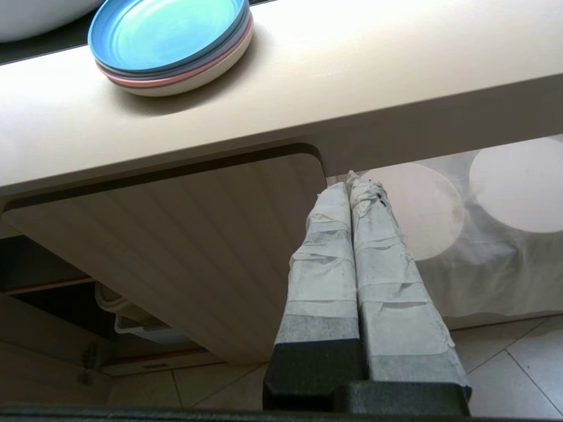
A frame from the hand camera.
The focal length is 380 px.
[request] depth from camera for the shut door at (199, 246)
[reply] 22.3 in.
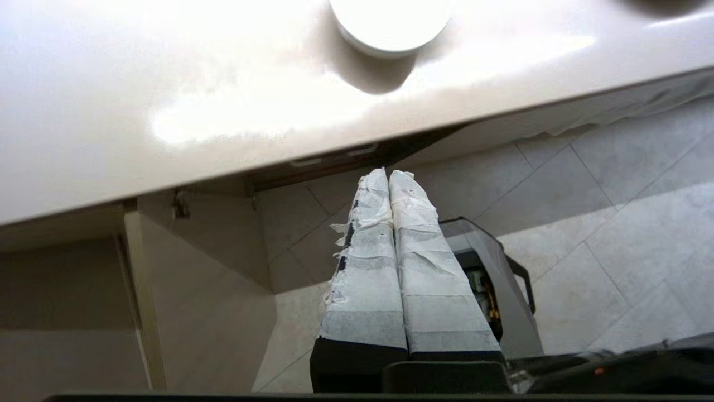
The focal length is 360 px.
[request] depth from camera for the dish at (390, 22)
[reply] 12.8 in.
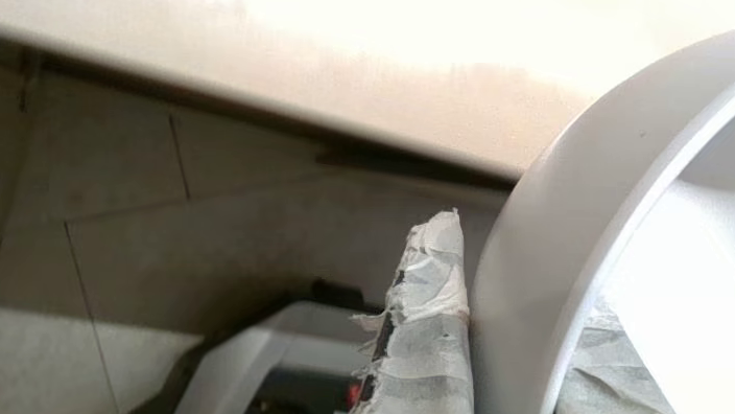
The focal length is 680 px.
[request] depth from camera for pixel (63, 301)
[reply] 42.5 in.
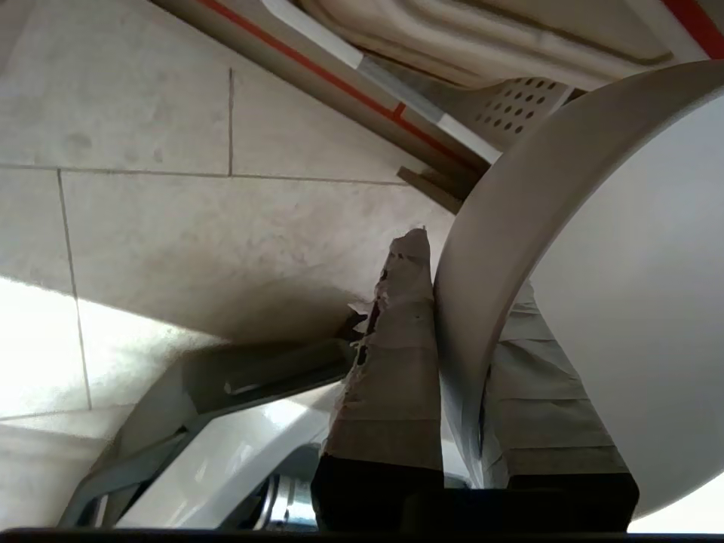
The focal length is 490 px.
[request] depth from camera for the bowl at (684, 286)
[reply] 5.1 in.
